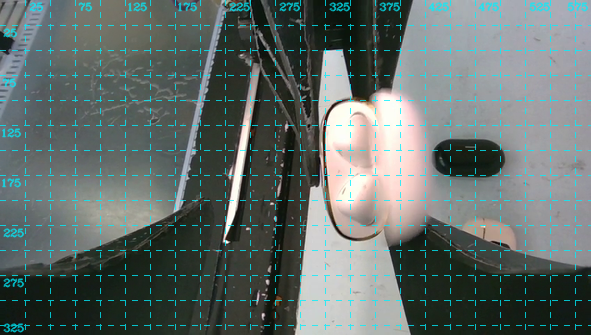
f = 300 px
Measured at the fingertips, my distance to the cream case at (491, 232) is 21.8cm.
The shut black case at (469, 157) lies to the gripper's right.
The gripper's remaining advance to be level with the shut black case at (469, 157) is 11.3cm.
